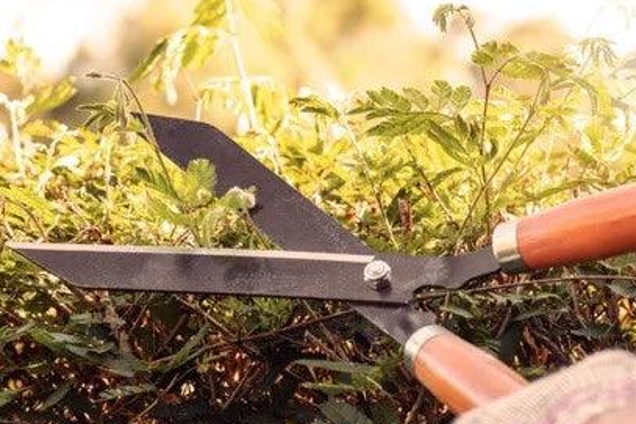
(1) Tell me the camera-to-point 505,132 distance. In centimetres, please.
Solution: 140 centimeters
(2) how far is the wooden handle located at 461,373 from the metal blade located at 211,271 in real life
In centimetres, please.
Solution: 21 centimeters
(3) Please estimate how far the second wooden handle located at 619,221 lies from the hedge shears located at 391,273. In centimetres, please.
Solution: 18 centimeters
